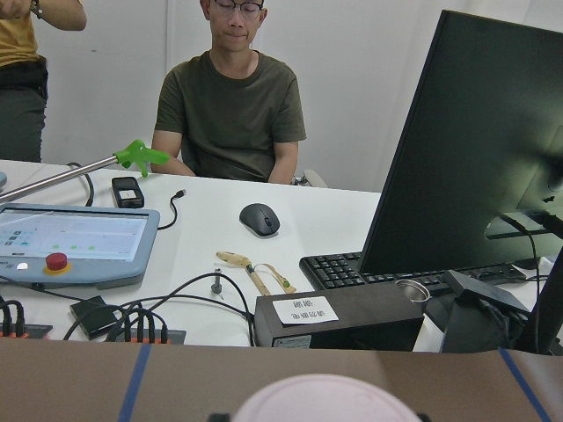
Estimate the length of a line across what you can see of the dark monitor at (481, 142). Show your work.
True span ~ 31.1 cm
Opposite edges: (439, 269), (520, 26)
Span in pixels = sqrt((520 - 439)**2 + (269 - 26)**2) = 256 px
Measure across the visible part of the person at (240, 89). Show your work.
True span ~ 43.9 cm
Opposite edges: (164, 83), (299, 94)
Span in pixels = sqrt((299 - 164)**2 + (94 - 83)**2) = 135 px
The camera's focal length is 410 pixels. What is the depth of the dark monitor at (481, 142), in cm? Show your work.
Distance from the camera = focal length * true span / span in pixels = 410 * 31.1 / 256 = 49.8 cm
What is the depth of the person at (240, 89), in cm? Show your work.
Distance from the camera = focal length * true span / span in pixels = 410 * 43.9 / 135 = 133.3 cm
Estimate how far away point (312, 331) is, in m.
0.519
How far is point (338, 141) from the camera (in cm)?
239.0
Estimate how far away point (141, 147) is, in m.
0.944
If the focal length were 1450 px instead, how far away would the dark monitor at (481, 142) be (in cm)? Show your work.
Distance from the camera = focal length * true span / span in pixels = 1450 * 31.1 / 256 = 176.2 cm
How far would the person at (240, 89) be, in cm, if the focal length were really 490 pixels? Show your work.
Distance from the camera = focal length * true span / span in pixels = 490 * 43.9 / 135 = 159.3 cm
